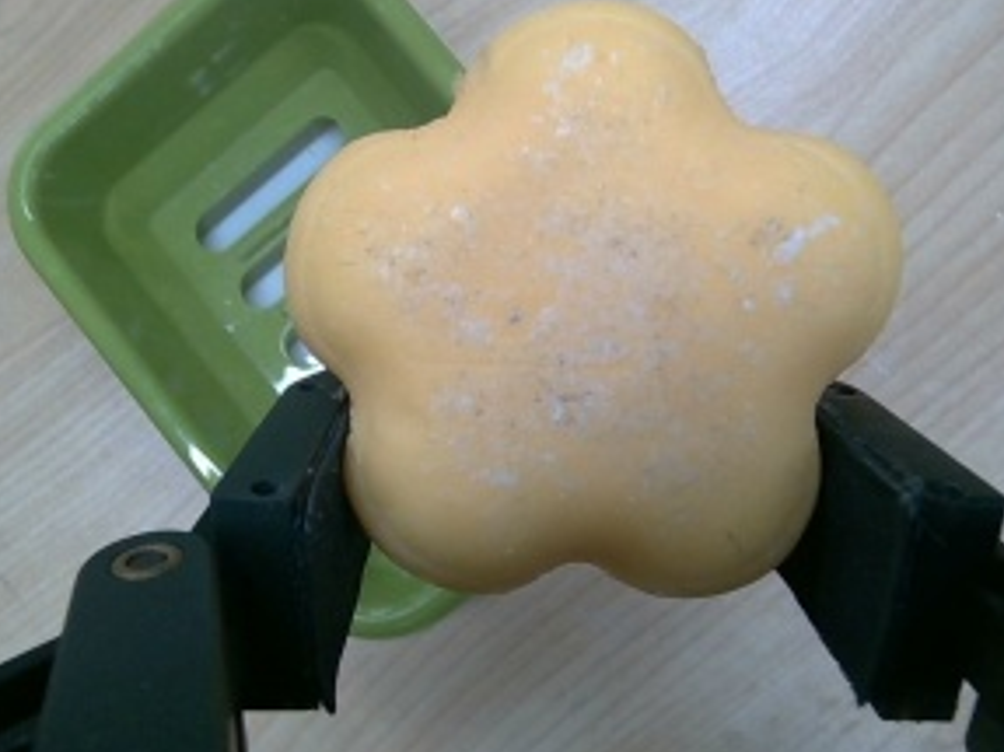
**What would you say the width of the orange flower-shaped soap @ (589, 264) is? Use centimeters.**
Approximately 6.0 cm

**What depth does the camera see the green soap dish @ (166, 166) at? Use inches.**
Approximately 6.7 in

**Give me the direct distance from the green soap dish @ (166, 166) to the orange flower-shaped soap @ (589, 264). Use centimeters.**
Approximately 13.6 cm

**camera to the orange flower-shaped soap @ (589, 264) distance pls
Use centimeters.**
Approximately 7.2 cm

